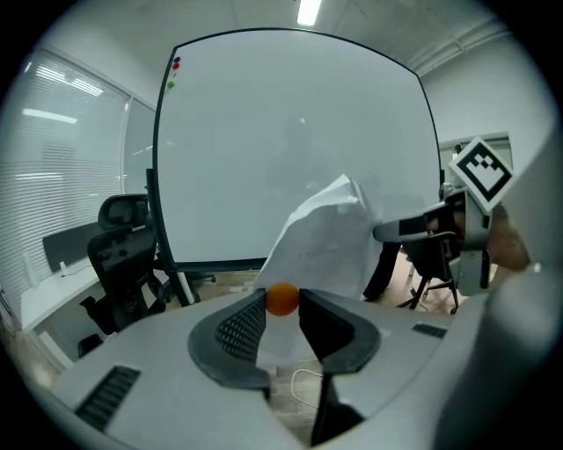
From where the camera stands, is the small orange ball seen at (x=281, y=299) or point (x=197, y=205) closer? The small orange ball seen at (x=281, y=299).
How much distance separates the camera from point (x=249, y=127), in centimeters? 30.4 cm.
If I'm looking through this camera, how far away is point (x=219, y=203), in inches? 13.4 in.
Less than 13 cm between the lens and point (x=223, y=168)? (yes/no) No.
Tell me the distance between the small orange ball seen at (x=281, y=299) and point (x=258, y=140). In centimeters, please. 36.0 cm.
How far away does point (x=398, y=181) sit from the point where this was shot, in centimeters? 37.2 cm.
